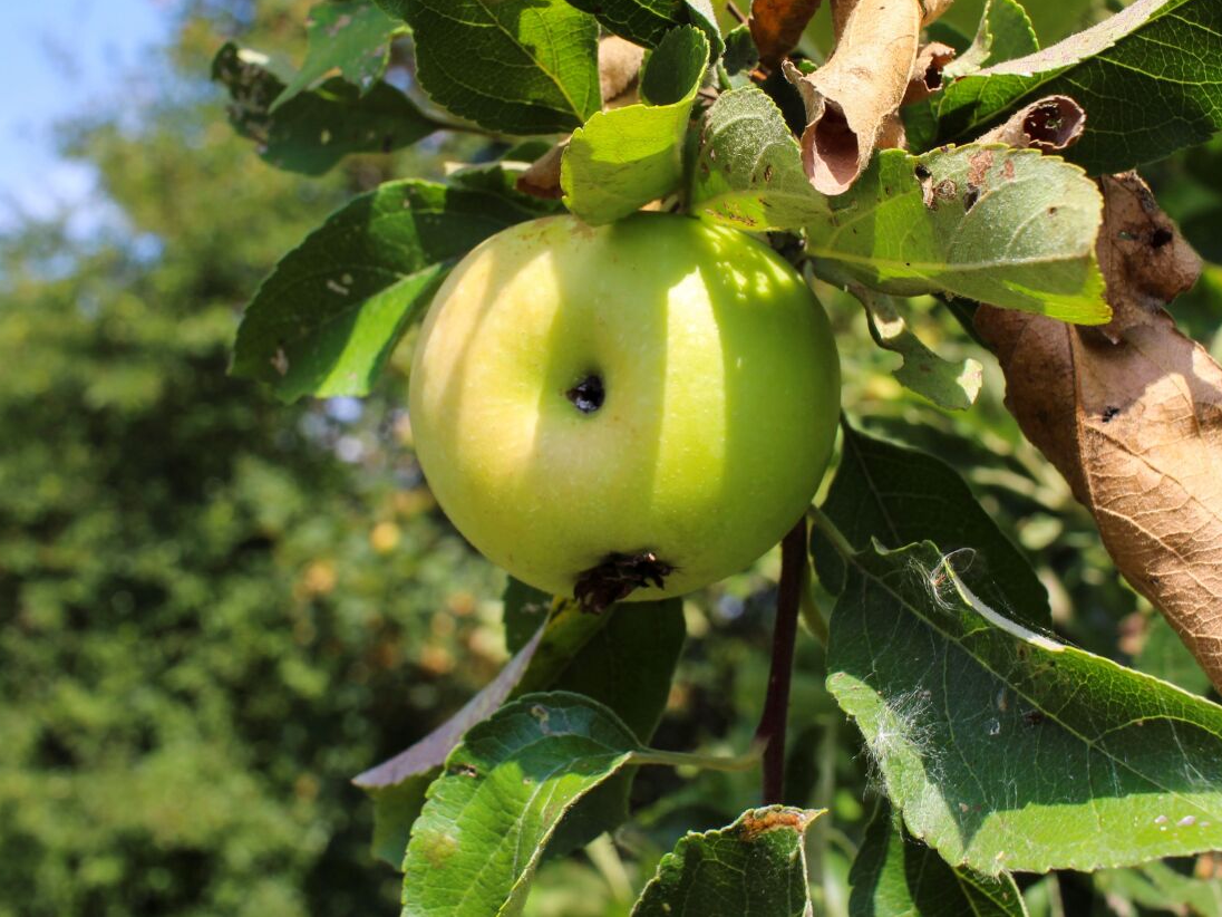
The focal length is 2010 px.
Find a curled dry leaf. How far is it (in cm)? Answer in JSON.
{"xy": [1159, 453], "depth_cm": 31.8}
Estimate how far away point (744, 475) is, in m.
0.32
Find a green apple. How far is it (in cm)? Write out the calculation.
Pixel: (623, 402)
Edges: (409, 405), (837, 398)
Apparent size = √((837 − 409)² + (405 − 398)²) = 428 px
Physical size ≈ 6.8 cm
Depth = focal length × physical size ÷ apparent size = 2010 × 6.8 ÷ 428 = 31.9 cm
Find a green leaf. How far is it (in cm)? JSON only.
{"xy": [1039, 737], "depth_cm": 30.5}
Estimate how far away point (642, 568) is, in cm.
32.4
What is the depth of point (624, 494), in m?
0.31
